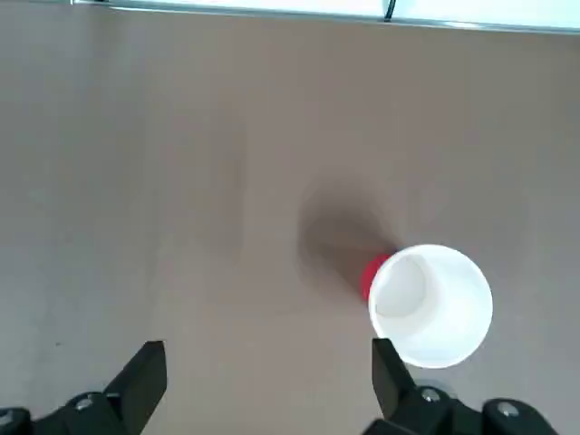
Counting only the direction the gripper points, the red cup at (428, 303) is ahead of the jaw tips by 118 mm.
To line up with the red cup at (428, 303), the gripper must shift right.
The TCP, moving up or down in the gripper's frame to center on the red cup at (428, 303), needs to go 25 mm down.
